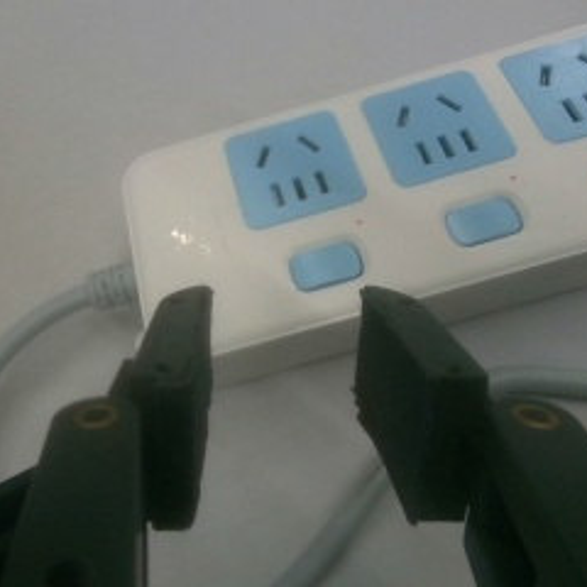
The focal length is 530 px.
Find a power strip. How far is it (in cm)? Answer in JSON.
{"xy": [529, 172], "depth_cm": 13.9}
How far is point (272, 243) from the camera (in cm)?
14.3
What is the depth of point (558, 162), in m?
0.139
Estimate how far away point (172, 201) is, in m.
0.154
